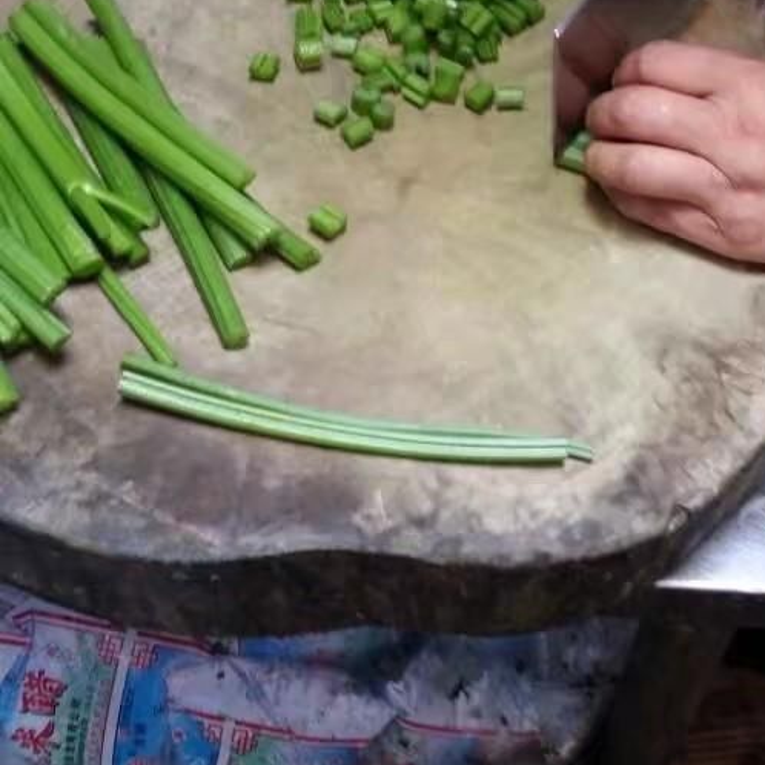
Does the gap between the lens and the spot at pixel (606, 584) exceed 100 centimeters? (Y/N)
N.
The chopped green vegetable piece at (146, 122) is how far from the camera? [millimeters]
937 millimeters.
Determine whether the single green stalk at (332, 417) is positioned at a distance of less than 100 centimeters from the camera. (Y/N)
Y.
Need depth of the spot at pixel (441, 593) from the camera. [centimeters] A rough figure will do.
85 centimeters.
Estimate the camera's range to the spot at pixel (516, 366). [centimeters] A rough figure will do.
89 centimeters.
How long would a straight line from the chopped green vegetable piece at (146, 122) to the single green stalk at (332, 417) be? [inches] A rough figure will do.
6 inches.
